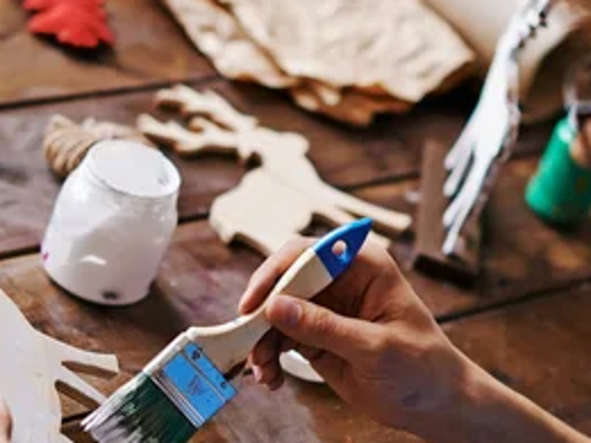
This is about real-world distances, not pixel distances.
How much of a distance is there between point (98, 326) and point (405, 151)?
0.57 metres

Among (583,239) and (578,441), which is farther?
(583,239)

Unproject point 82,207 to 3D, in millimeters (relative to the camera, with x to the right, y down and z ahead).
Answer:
(-194, -12, 1100)

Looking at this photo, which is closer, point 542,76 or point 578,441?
point 578,441

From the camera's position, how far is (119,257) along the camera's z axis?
111cm

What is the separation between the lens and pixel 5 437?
34.6 inches

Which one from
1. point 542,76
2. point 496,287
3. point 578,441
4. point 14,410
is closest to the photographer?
point 14,410

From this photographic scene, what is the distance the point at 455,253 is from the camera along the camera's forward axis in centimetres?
138

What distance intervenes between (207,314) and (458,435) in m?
0.27

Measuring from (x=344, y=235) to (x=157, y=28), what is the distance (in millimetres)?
659

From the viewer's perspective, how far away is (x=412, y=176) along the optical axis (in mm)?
1506

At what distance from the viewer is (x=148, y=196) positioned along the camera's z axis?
1094 mm

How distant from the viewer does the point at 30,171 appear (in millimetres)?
1272

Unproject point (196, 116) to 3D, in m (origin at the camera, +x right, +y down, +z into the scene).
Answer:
(-0.12, -0.12, 1.43)

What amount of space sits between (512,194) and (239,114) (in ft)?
1.22

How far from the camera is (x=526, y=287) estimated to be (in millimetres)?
1404

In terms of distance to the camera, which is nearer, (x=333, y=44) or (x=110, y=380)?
(x=110, y=380)

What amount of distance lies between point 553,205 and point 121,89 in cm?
55

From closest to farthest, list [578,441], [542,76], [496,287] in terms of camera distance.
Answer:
[578,441] → [496,287] → [542,76]

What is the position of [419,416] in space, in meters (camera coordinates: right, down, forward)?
(0.11, 0.17, 1.06)

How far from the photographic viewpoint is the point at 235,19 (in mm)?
1595

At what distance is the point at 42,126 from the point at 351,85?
16.1 inches

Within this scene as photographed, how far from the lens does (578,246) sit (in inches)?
59.6
